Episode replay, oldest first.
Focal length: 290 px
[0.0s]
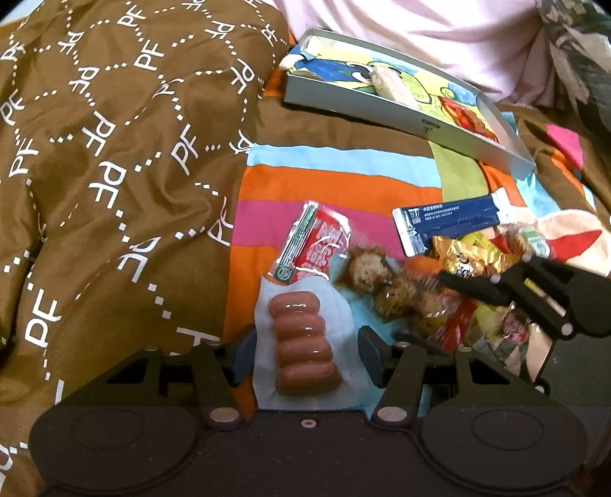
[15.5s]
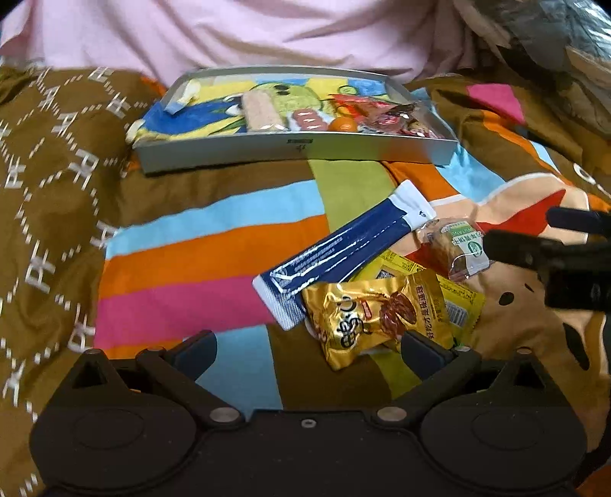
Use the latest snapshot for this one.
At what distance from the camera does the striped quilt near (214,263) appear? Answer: 8.2 inches.
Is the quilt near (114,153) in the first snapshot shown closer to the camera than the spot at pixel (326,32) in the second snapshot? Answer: Yes.
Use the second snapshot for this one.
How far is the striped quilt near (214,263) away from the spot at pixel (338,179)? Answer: 5.4 inches.
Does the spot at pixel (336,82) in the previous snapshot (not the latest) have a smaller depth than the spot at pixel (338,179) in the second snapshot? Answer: No.
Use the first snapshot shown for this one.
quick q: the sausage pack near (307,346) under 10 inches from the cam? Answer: Yes.
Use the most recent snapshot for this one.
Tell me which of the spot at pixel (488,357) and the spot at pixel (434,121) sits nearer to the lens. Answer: The spot at pixel (488,357).
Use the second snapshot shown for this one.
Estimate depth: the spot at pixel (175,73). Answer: 13.5 inches.
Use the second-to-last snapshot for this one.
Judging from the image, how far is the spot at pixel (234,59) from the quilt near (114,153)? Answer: 5.4 inches.
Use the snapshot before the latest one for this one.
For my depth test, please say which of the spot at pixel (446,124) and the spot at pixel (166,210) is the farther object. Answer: The spot at pixel (446,124).
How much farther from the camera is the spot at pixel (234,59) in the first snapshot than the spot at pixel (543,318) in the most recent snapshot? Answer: 1.7 inches.
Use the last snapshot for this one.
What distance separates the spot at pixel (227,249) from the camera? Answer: 8.5 inches.
